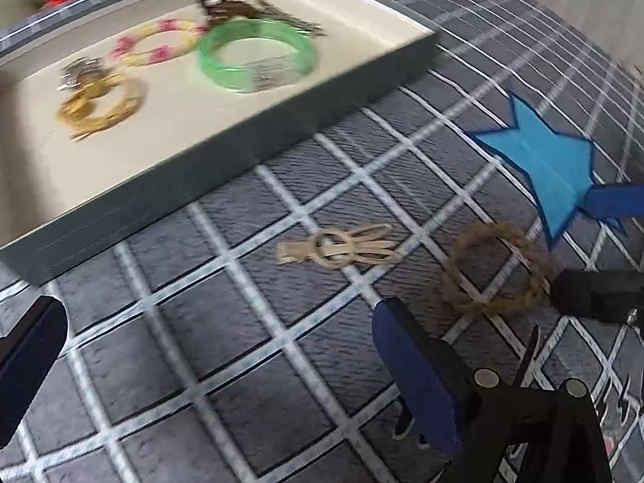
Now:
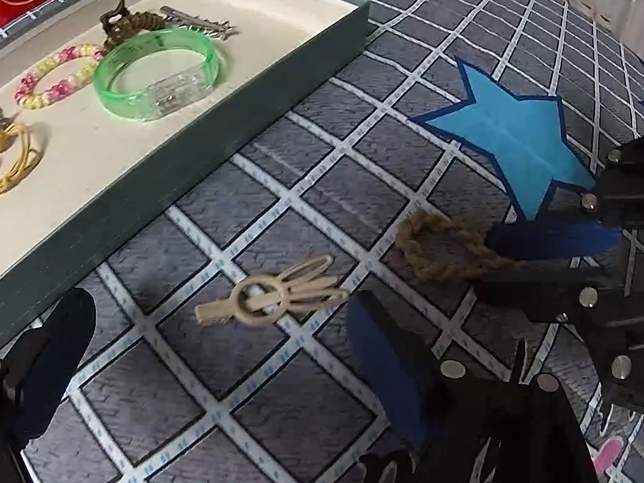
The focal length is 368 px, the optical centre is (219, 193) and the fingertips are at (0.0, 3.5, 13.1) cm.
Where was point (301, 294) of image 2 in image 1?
[365, 249]
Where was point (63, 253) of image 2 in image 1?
[156, 188]
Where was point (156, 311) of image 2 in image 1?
[239, 246]
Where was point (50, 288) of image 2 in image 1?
[138, 217]
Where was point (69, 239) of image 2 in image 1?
[164, 177]
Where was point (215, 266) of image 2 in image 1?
[294, 217]
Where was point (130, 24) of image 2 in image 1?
[229, 9]
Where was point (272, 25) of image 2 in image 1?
[354, 34]
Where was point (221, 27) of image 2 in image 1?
[310, 27]
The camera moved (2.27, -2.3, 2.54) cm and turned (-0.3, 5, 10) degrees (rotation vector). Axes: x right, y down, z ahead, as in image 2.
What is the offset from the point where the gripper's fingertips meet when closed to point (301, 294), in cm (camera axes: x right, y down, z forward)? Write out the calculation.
In image 1: (365, 249)
Lens distortion: small
Corrected for the turn = (365, 249) rotated by (0.3, -5, -10) degrees = (336, 223)
Shift in y = 223 - 294 = -71 px
Pixels from centre = 223 - 193 = 30 px
Depth = (focal length * move down - pixels from centre * move ahead) / shift = (368 * (-2.3) - 30 * 2.54) / (-71) = (-846.4 - 76.2) / (-71) = -922.6 / (-71) = 13.0 cm
Right of the camera ~ 3.0 cm
Down from the camera ~ 3.7 cm
From the fingertips = (right, down, depth) - fingertips = (3.0, 3.7, 13.0) - (0.0, 3.5, 13.1) = (3.0, 0.2, -0.1) cm
If I closed now, would that point be between the fingertips? maybe
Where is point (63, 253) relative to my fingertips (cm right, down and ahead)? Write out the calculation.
In image 1: (156, 188)
Lens distortion: too large to triangulate
Depth ~ 12.8 cm
Right of the camera ~ -5.8 cm
Down from the camera ~ 2.2 cm
From the fingertips = (right, down, depth) - fingertips = (-5.8, 2.2, 12.8) - (0.0, 3.5, 13.1) = (-5.8, -1.3, -0.3) cm
If I closed now, would that point be between the fingertips? no
